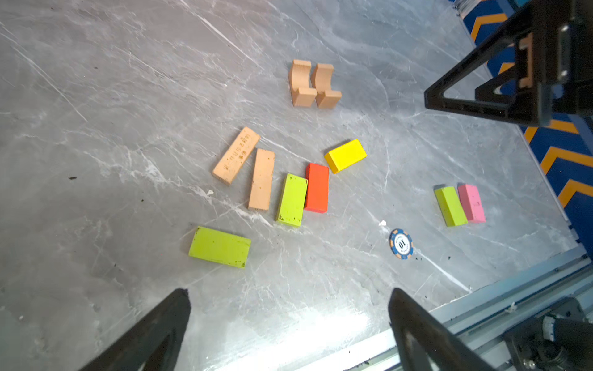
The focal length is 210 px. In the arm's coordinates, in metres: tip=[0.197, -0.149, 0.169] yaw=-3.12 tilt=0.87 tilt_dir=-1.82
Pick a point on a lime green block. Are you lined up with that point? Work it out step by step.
Lime green block: pixel (217, 246)
Spot straight below the gripper: (245, 280)
Error right in the picture: about -0.035 m
Error up in the picture: about 0.034 m
Picture right, in the arm's axes = (cos(yaw), sin(yaw)) = (cos(-3.12), sin(-3.12)) = (-1.000, -0.022)
Picture up, in the arm's axes = (-sin(yaw), cos(yaw)) = (0.022, -1.000)
Move = error right * picture right + error up * picture up = -0.035 * (-1.000, -0.022) + 0.034 * (0.022, -1.000) = (0.036, -0.033) m
Target = tip + move = (0.197, -0.149) + (0.036, -0.033) = (0.233, -0.182) m
Distance to move = sqrt(0.036^2 + (-0.033)^2) = 0.049 m
Lined up (within 0.02 m)? 0.049 >= 0.02, so no
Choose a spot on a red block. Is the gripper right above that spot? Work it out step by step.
Red block: pixel (316, 173)
Spot straight below the gripper: (245, 280)
Error right in the picture: about 0.085 m
Error up in the picture: about 0.126 m
Picture right, in the arm's axes = (cos(yaw), sin(yaw)) = (cos(-3.12), sin(-3.12)) = (-1.000, -0.022)
Picture up, in the arm's axes = (-sin(yaw), cos(yaw)) = (0.022, -1.000)
Move = error right * picture right + error up * picture up = 0.085 * (-1.000, -0.022) + 0.126 * (0.022, -1.000) = (-0.082, -0.128) m
Target = tip + move = (0.197, -0.149) + (-0.082, -0.128) = (0.115, -0.277) m
Distance to move = sqrt((-0.082)^2 + (-0.128)^2) = 0.152 m
Lined up (within 0.02 m)? 0.152 >= 0.02, so no
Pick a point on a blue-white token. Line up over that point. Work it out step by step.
Blue-white token: pixel (400, 240)
Spot straight below the gripper: (245, 280)
Error right in the picture: about 0.221 m
Error up in the picture: about 0.045 m
Picture right, in the arm's axes = (cos(yaw), sin(yaw)) = (cos(-3.12), sin(-3.12)) = (-1.000, -0.022)
Picture up, in the arm's axes = (-sin(yaw), cos(yaw)) = (0.022, -1.000)
Move = error right * picture right + error up * picture up = 0.221 * (-1.000, -0.022) + 0.045 * (0.022, -1.000) = (-0.220, -0.050) m
Target = tip + move = (0.197, -0.149) + (-0.220, -0.050) = (-0.023, -0.199) m
Distance to move = sqrt((-0.220)^2 + (-0.050)^2) = 0.226 m
Lined up to begin with (within 0.02 m)? 0.226 >= 0.02, so no
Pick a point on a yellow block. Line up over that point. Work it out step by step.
Yellow block: pixel (349, 153)
Spot straight below the gripper: (245, 280)
Error right in the picture: about 0.141 m
Error up in the picture: about 0.161 m
Picture right, in the arm's axes = (cos(yaw), sin(yaw)) = (cos(-3.12), sin(-3.12)) = (-1.000, -0.022)
Picture up, in the arm's axes = (-sin(yaw), cos(yaw)) = (0.022, -1.000)
Move = error right * picture right + error up * picture up = 0.141 * (-1.000, -0.022) + 0.161 * (0.022, -1.000) = (-0.137, -0.164) m
Target = tip + move = (0.197, -0.149) + (-0.137, -0.164) = (0.060, -0.313) m
Distance to move = sqrt((-0.137)^2 + (-0.164)^2) = 0.214 m
Lined up to begin with (within 0.02 m)? 0.214 >= 0.02, so no
